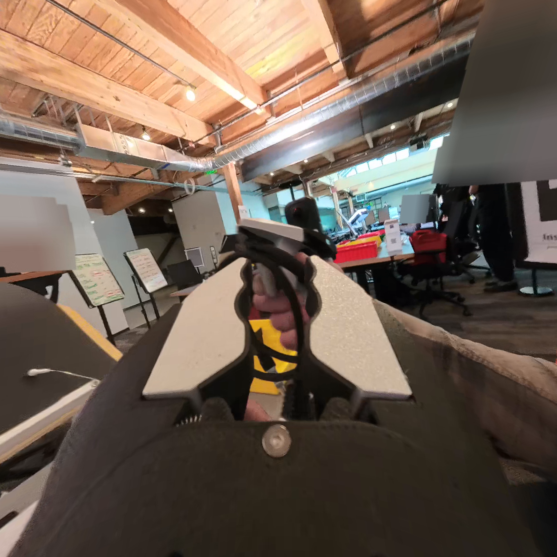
For point column 332, row 92 and point column 71, row 55, how much farther from the camera is the first?
(A) 0.89 meters
(B) 0.42 meters
=> (A) 0.89 meters
At what distance from the camera does point column 385, row 33 appear?
(A) 9.87 meters
(B) 4.92 meters
(C) 2.45 meters
(D) 19.79 meters
=> (C) 2.45 meters
camera to point column 30, row 100 distance pls
(A) 2.98 meters
(B) 6.09 meters
=> (A) 2.98 meters
